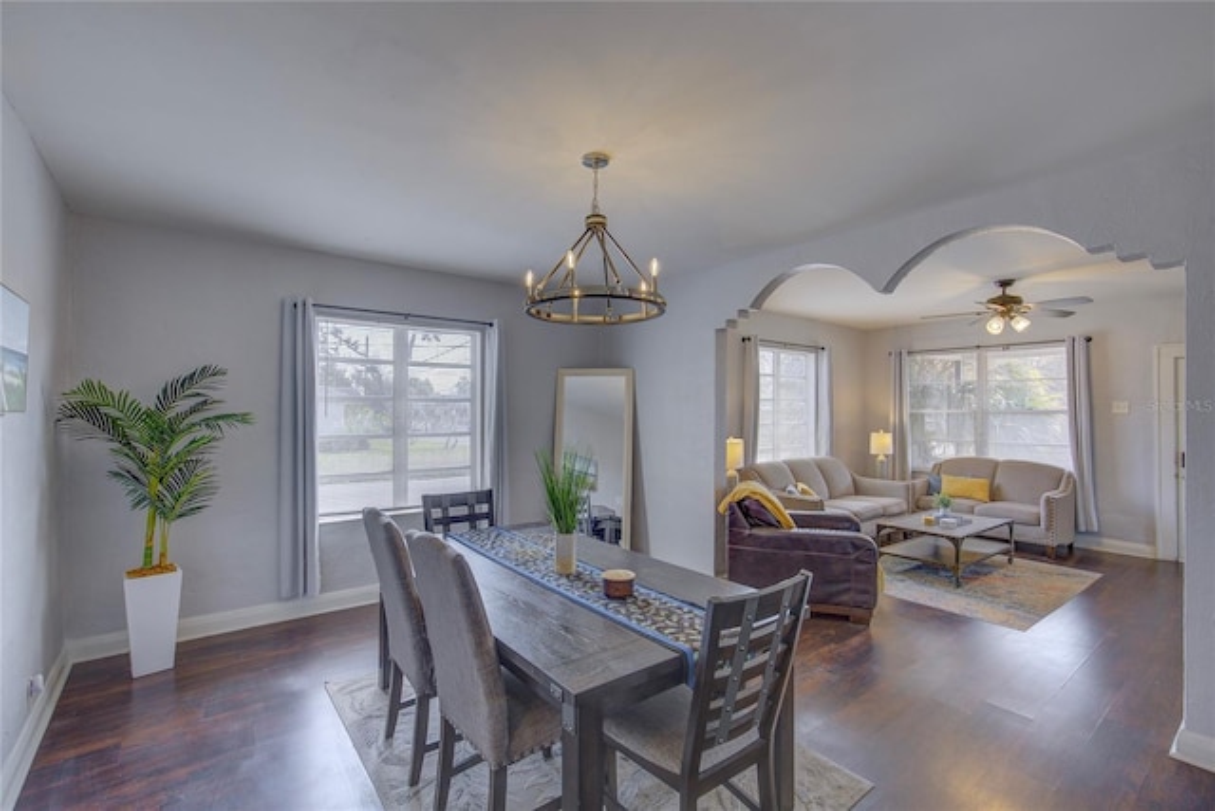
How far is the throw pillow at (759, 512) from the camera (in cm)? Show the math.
Opposite edges: (738, 502), (780, 527)
Real span ≈ 35.9 cm
Apparent span = √((780 - 738)² + (527 - 502)²) = 49 px
Focal length ≈ 560 px
Distance = focal length × real span / apparent span = 560 × 35.9 / 49 = 410.3 cm
